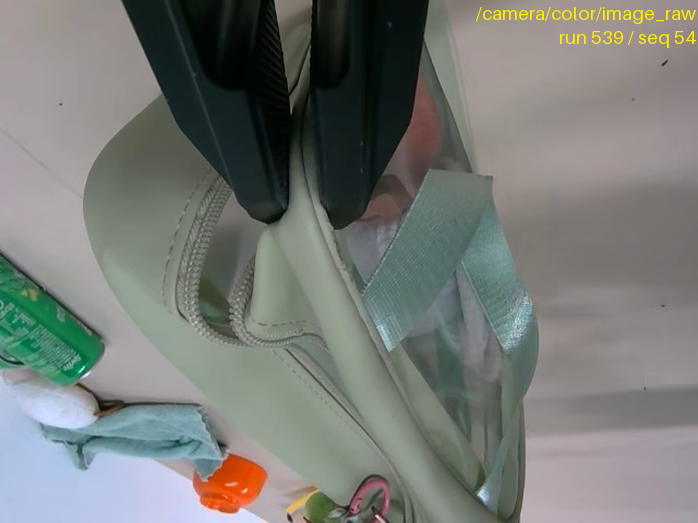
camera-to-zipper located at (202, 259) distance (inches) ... 3.8
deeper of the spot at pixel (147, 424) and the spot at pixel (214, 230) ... spot at pixel (147, 424)
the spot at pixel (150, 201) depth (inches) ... 3.9
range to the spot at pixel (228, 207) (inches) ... 3.8
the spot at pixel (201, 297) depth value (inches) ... 4.0
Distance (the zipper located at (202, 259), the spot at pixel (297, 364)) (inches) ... 2.1
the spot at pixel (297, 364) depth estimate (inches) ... 5.4
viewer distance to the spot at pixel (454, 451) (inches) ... 5.5
